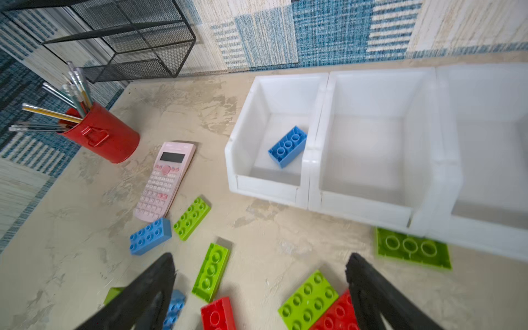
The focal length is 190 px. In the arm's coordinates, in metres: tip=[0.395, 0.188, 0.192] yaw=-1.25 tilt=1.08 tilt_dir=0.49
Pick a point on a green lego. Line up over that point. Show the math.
Green lego: at (407, 248)
Spot straight below the gripper: (298, 283)
Gap right in the picture ≈ 0.123 m
Gap up in the picture ≈ 0.028 m
Picture right, in the arm's axes = (cos(yaw), sin(yaw)) = (cos(-1.25), sin(-1.25)) = (0.315, -0.949)
Picture up, in the arm's axes = (-sin(yaw), cos(yaw)) = (0.949, 0.315)
Move = gap right · picture right + gap up · picture up = 0.123 · (0.315, -0.949) + 0.028 · (0.949, 0.315) = (0.065, -0.108) m
New position = tip + move = (0.395, 0.188) + (0.065, -0.108) = (0.460, 0.080) m
Length of the move = √(0.065² + (-0.108)²) = 0.126 m
Already lined up (within 0.02 m)? 0.126 ≥ 0.02, so no
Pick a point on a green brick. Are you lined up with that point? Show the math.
Green brick: at (314, 297)
Spot straight below the gripper: (298, 283)
Gap right in the picture ≈ 0.018 m
Gap up in the picture ≈ -0.013 m
Picture right, in the arm's axes = (cos(yaw), sin(yaw)) = (cos(-1.25), sin(-1.25)) = (0.315, -0.949)
Picture up, in the arm's axes = (-sin(yaw), cos(yaw)) = (0.949, 0.315)
Move = gap right · picture right + gap up · picture up = 0.018 · (0.315, -0.949) + (-0.013) · (0.949, 0.315) = (-0.007, -0.021) m
New position = tip + move = (0.395, 0.188) + (-0.007, -0.021) = (0.388, 0.167) m
Length of the move = √((-0.007)² + (-0.021)²) = 0.022 m
Lined up (within 0.02 m)? 0.022 ≥ 0.02, so no
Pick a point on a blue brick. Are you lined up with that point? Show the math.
Blue brick: at (156, 233)
Spot straight below the gripper: (298, 283)
Gap right in the picture ≈ -0.220 m
Gap up in the picture ≈ 0.069 m
Picture right, in the arm's axes = (cos(yaw), sin(yaw)) = (cos(-1.25), sin(-1.25)) = (0.315, -0.949)
Picture up, in the arm's axes = (-sin(yaw), cos(yaw)) = (0.949, 0.315)
Move = gap right · picture right + gap up · picture up = -0.220 · (0.315, -0.949) + 0.069 · (0.949, 0.315) = (-0.004, 0.231) m
New position = tip + move = (0.395, 0.188) + (-0.004, 0.231) = (0.391, 0.419) m
Length of the move = √((-0.004)² + 0.231²) = 0.231 m
Lined up (within 0.02 m)? 0.231 ≥ 0.02, so no
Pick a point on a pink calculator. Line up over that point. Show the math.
Pink calculator: at (175, 155)
Spot straight below the gripper: (298, 283)
Gap right in the picture ≈ -0.224 m
Gap up in the picture ≈ 0.214 m
Picture right, in the arm's axes = (cos(yaw), sin(yaw)) = (cos(-1.25), sin(-1.25)) = (0.315, -0.949)
Picture up, in the arm's axes = (-sin(yaw), cos(yaw)) = (0.949, 0.315)
Move = gap right · picture right + gap up · picture up = -0.224 · (0.315, -0.949) + 0.214 · (0.949, 0.315) = (0.133, 0.280) m
New position = tip + move = (0.395, 0.188) + (0.133, 0.280) = (0.528, 0.468) m
Length of the move = √(0.133² + 0.280²) = 0.310 m
Already lined up (within 0.02 m)? 0.310 ≥ 0.02, so no
